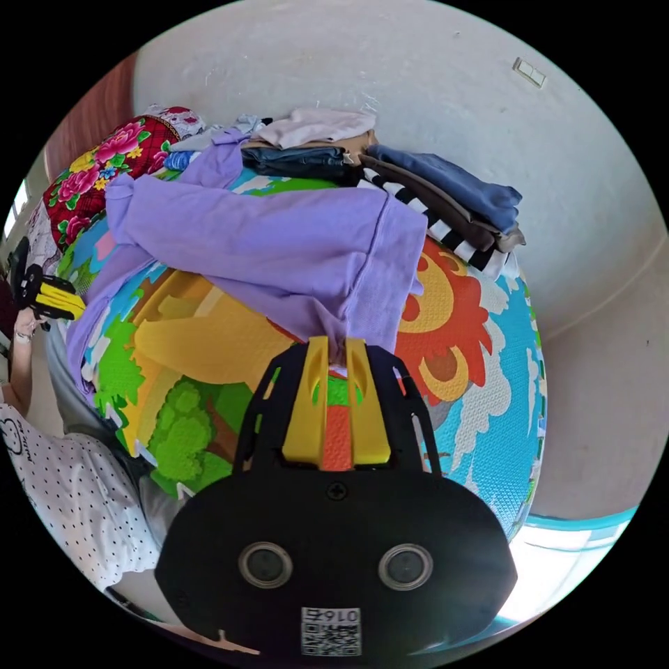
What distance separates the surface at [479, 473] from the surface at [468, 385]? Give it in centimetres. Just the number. 13.7
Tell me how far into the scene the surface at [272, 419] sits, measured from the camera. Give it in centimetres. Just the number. 6.9
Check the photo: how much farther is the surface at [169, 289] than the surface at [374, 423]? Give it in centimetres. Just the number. 18.0
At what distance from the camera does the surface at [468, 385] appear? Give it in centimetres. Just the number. 25.6
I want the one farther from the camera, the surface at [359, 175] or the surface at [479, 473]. surface at [359, 175]
